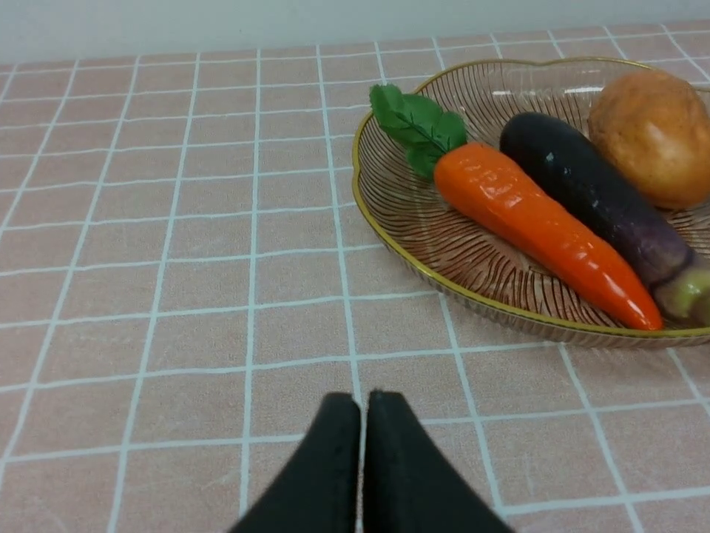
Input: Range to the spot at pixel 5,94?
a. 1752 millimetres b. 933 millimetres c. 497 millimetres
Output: c
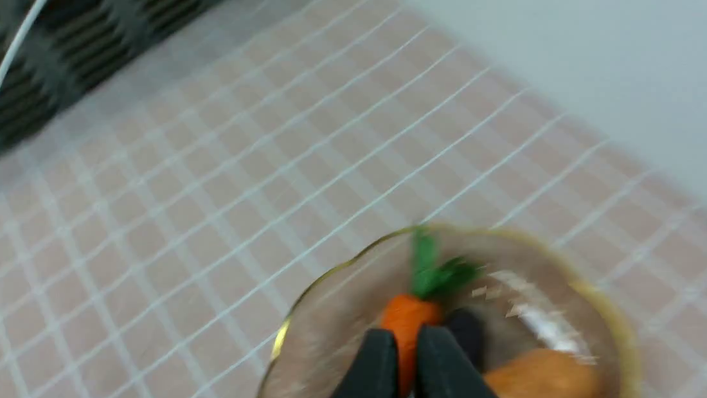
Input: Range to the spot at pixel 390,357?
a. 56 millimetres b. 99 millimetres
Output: b
